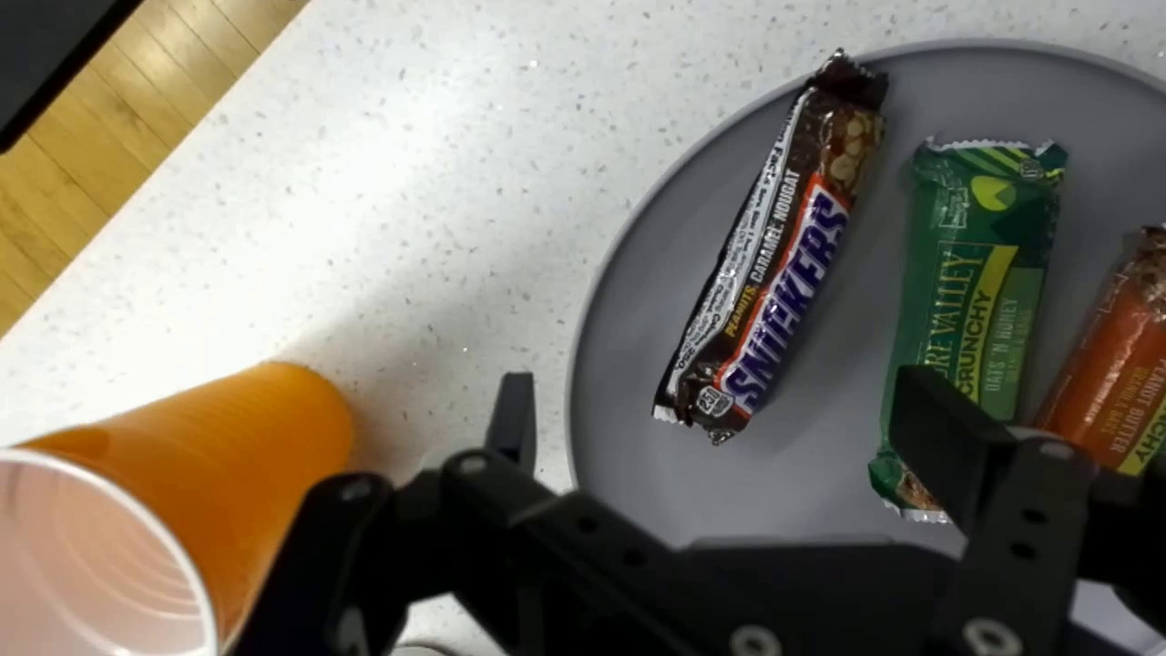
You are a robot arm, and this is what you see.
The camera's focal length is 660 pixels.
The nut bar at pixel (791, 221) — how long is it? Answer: 12.8 centimetres
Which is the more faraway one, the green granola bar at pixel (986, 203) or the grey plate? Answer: The grey plate
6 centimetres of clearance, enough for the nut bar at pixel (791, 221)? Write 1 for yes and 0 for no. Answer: 1
